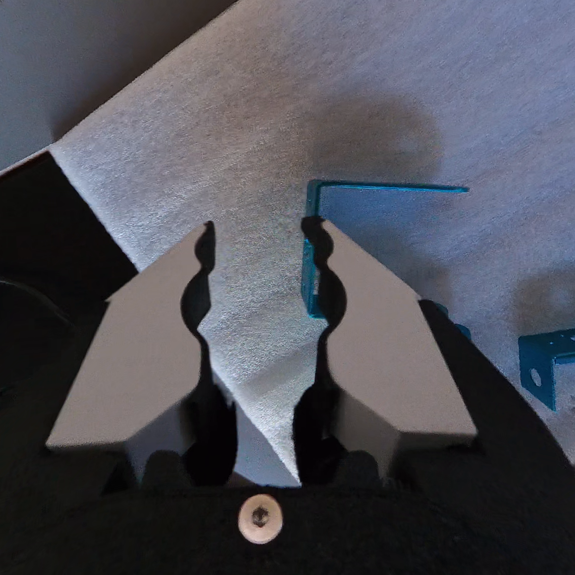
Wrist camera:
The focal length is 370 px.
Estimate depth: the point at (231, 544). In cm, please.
approx. 5.0 centimetres
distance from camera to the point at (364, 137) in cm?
approx. 16.4 centimetres
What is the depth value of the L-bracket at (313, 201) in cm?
approx. 15.3 centimetres
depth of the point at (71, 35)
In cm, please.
approx. 15.1 centimetres
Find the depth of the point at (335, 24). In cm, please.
approx. 15.0 centimetres
